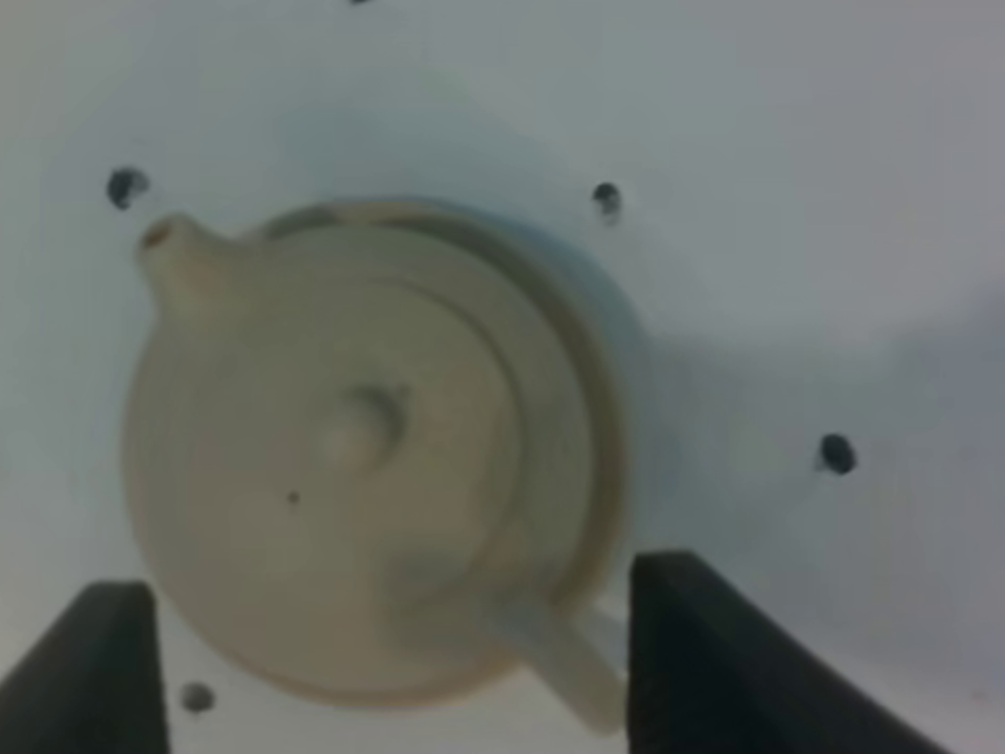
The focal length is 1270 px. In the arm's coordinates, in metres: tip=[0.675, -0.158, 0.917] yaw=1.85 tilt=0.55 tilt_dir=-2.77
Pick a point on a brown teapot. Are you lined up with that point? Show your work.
Brown teapot: at (355, 452)
Going straight down, the gripper lands at: (365, 569)
Offset right in the image: about -0.001 m
Offset up in the image: about 0.019 m
Image right, in the arm's axes = (cos(yaw), sin(yaw)) = (cos(1.85), sin(1.85)) = (-0.276, 0.961)
Image up, in the arm's axes = (-sin(yaw), cos(yaw)) = (-0.961, -0.276)
Move = offset right * image right + offset up * image up = -0.001 * (-0.276, 0.961) + 0.019 * (-0.961, -0.276) = (-0.018, -0.006) m
Target = tip + move = (0.675, -0.158) + (-0.018, -0.006) = (0.657, -0.164) m
Length of the move = sqrt((-0.018)^2 + (-0.006)^2) = 0.019 m
Lined up (within 0.02 m)? 0.019 < 0.02, so yes
